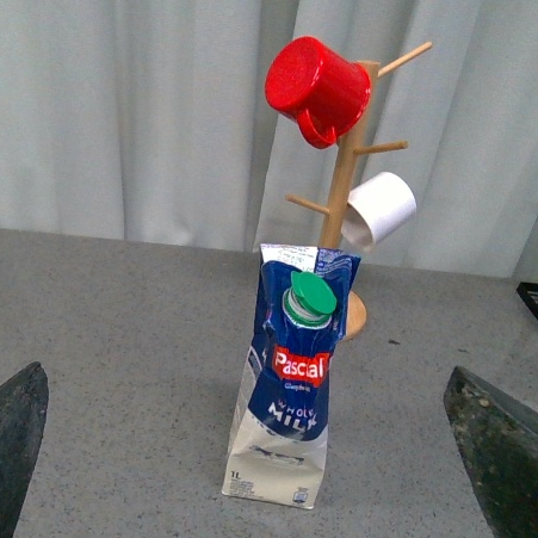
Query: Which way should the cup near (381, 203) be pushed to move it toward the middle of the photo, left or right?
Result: Left.
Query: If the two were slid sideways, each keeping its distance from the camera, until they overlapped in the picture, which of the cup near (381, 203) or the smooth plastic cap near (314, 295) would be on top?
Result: The smooth plastic cap.
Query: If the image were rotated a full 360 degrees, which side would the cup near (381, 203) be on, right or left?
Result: Right.
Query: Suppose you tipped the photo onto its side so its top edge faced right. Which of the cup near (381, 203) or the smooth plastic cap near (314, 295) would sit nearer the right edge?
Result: The cup.
